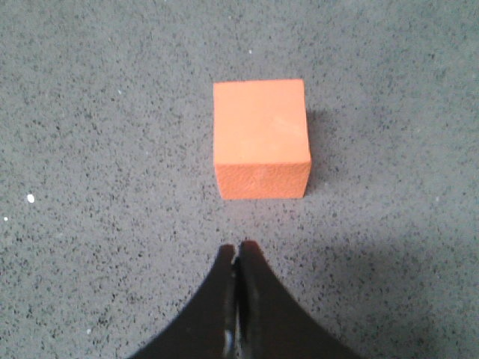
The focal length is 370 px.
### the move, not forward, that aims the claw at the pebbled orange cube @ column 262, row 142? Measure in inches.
right by 0.4 and up by 0.4

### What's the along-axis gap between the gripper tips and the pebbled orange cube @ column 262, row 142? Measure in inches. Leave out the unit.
4.6

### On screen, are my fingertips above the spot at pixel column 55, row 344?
yes

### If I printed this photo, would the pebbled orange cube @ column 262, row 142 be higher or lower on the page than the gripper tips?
higher

